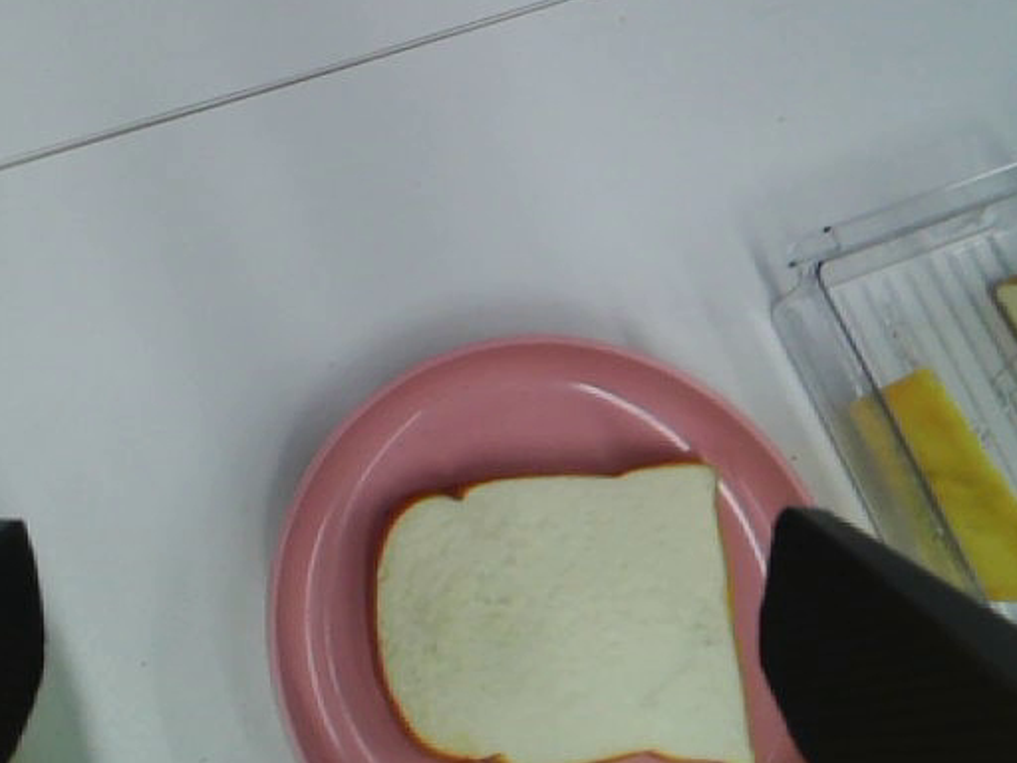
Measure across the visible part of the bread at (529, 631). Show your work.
Actual size: about 12.5 cm
Endpoints: (379, 644), (727, 615)
Size in the image = sqrt((727 - 379)^2 + (644 - 615)^2) = 349 px
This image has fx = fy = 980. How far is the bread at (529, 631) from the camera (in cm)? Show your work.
Depth = focal length * actual size / size in the image = 980 * 12.5 / 349 = 35.1 cm
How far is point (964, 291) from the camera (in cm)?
42.2
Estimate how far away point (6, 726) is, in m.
0.110
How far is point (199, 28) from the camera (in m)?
0.422
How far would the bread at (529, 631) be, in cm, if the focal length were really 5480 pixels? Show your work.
Depth = focal length * actual size / size in the image = 5480 * 12.5 / 349 = 196.3 cm
